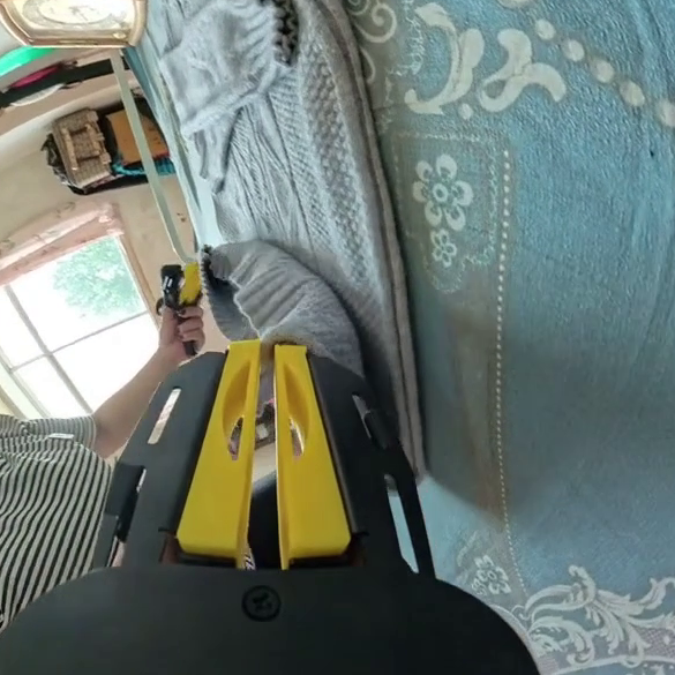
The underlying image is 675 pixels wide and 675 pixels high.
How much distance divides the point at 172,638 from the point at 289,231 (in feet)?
1.109

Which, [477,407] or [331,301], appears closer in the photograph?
[477,407]

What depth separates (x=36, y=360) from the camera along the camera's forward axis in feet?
9.179

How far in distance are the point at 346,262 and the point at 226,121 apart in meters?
0.250

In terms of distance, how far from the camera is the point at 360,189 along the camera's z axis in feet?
0.611

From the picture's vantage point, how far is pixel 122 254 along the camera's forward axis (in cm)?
287.5

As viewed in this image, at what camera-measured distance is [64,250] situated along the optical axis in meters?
2.349

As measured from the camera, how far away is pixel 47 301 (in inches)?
103.35

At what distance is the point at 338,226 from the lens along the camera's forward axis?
230mm

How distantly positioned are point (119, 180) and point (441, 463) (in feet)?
9.391

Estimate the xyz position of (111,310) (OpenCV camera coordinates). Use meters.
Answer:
(-2.599, -0.345, 3.119)

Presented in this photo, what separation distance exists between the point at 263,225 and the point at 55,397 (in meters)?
4.638

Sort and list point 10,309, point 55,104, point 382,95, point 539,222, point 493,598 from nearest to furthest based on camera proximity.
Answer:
point 539,222 → point 382,95 → point 493,598 → point 55,104 → point 10,309

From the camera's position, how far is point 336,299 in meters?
0.257

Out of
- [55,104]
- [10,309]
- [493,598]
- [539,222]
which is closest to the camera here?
[539,222]

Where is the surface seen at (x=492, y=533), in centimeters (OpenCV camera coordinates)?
(12.3, 14.1, 20.5)

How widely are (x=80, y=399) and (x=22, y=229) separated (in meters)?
2.384

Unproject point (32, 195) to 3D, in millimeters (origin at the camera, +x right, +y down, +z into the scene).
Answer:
(-2763, -1432, 1958)

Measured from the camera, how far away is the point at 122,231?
2628 mm

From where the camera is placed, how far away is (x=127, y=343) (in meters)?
3.398

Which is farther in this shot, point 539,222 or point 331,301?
point 331,301

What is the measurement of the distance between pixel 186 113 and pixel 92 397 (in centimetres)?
436.3

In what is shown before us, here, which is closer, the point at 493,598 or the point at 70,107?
the point at 493,598
